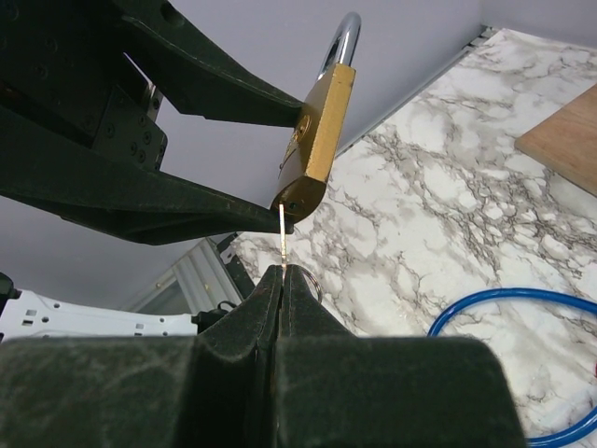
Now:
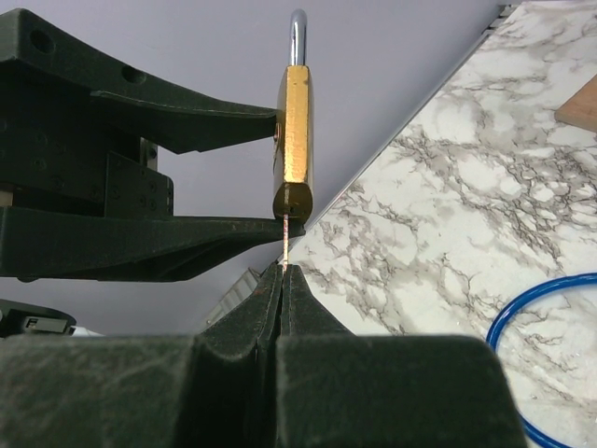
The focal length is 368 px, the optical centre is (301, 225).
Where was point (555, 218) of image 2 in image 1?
[500, 236]
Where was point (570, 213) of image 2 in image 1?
[513, 233]
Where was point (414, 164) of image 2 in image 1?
[384, 162]
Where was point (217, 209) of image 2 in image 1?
[185, 174]
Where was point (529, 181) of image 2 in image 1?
[484, 198]
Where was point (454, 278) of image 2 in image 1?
[407, 276]
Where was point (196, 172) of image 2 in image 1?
[169, 133]
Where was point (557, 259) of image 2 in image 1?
[496, 271]
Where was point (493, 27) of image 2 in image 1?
[473, 45]
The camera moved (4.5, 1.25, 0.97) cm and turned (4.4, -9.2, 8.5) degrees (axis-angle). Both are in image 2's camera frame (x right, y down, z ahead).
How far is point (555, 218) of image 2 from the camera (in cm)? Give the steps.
Same point in image 1: (500, 236)
Lens distortion: small
With the camera's turn undone = (500, 236) rotated by (-4.4, 9.2, -8.5) degrees = (586, 229)
Parallax in x = 586 - 555 = 31 px
Pixels from centre = 586 - 301 = 285 px
Depth = (focal length × move right - pixels from centre × move ahead) / parallax = (368 × 4.5 - 285 × 0.97) / 31 = (1656 - 276.45) / 31 = 1379.55 / 31 = 44.5 cm
